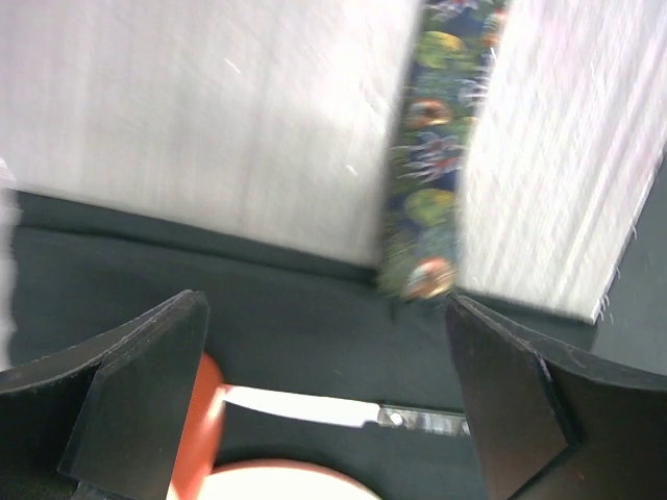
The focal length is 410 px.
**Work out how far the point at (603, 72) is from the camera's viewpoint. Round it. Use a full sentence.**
The distance from the camera to the point at (603, 72) is 0.23m.

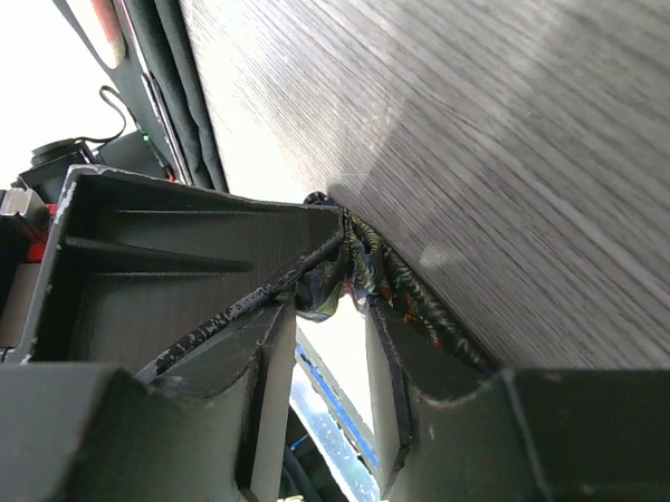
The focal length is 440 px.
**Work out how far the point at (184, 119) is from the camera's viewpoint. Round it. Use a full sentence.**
The distance from the camera to the point at (184, 119) is 0.26m.

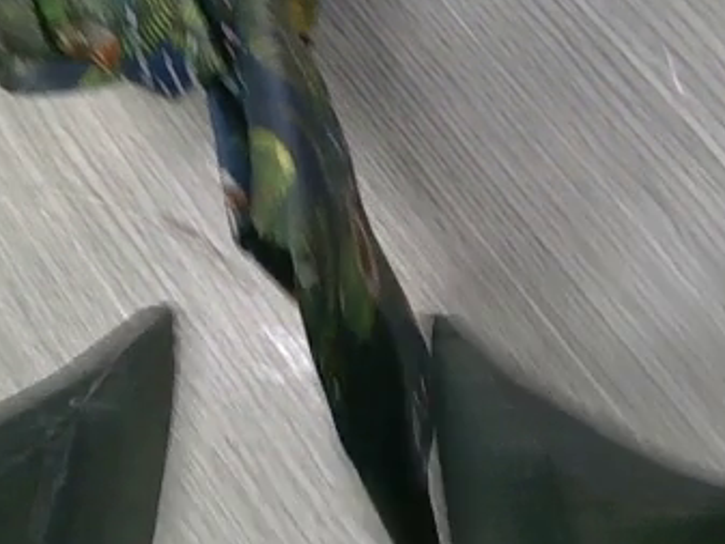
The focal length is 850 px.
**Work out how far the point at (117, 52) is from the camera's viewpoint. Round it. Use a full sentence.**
The distance from the camera to the point at (117, 52) is 0.17m.

